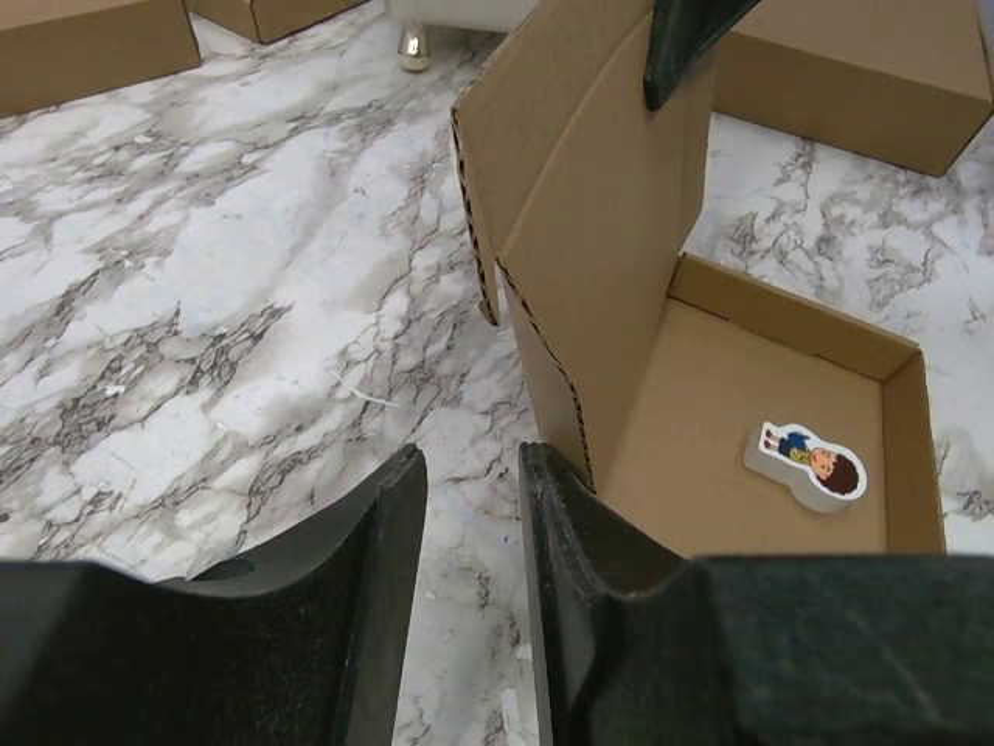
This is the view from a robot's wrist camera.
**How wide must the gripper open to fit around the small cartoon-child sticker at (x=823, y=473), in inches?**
about 1.1 in

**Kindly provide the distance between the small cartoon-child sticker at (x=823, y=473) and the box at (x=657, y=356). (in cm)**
about 9.5 cm

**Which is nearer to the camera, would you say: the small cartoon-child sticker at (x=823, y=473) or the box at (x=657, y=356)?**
the small cartoon-child sticker

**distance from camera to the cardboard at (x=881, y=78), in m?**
about 0.423 m

